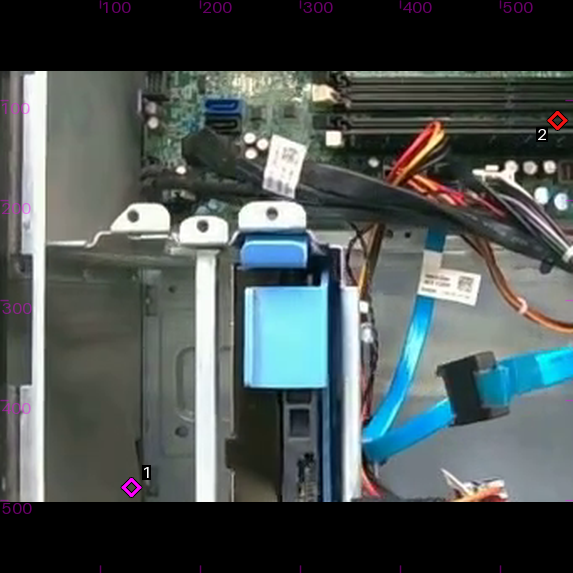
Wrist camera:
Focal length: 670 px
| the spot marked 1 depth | 31cm |
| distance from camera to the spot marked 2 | 29cm |
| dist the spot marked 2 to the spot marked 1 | 25cm |
